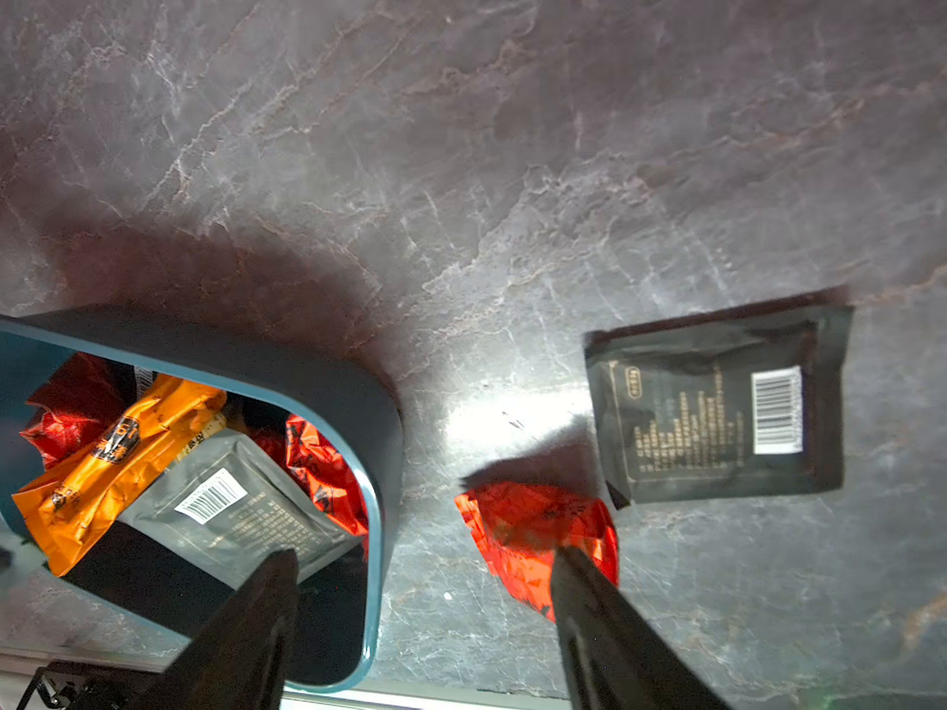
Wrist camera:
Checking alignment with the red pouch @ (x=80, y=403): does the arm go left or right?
The red pouch @ (x=80, y=403)? left.
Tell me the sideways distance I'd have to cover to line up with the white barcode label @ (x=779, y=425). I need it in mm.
145 millimetres to the right, approximately.
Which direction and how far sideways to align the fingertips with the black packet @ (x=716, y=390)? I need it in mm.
That's 121 millimetres to the right.
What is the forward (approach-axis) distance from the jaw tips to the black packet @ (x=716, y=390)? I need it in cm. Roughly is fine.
About 8 centimetres, forward only.
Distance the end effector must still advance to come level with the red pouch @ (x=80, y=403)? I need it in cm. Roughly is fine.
Something like 13 centimetres.
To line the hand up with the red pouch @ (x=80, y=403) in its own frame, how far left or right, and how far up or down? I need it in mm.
Go 202 millimetres to the left and 45 millimetres down.
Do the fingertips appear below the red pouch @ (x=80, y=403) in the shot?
Yes.
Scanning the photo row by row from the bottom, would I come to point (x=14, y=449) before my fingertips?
No.
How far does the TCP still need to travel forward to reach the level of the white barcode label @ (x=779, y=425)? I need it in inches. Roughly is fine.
3 inches ahead.
